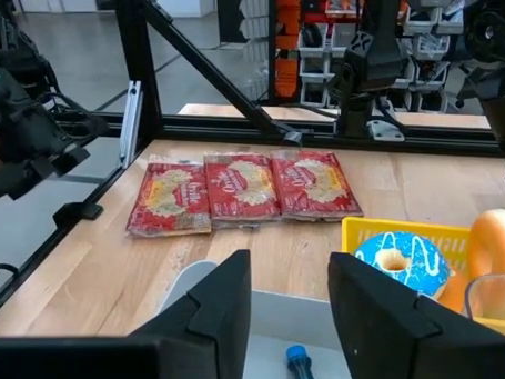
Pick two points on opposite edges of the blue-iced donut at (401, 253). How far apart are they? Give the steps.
Physical size ≈ 7.2 cm
Edges: (373, 238), (448, 279)
Apparent size = √((448 − 373)² + (279 − 238)²) = 85 px
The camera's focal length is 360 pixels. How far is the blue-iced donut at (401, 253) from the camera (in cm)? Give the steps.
Distance from the camera = focal length × physical size / apparent size = 360 × 7.2 / 85 = 30.5 cm
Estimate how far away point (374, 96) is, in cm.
56.7
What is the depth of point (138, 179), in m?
0.543
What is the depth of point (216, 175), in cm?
51.4
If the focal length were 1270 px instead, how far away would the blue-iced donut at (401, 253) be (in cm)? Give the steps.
Distance from the camera = focal length × physical size / apparent size = 1270 × 7.2 / 85 = 107.6 cm
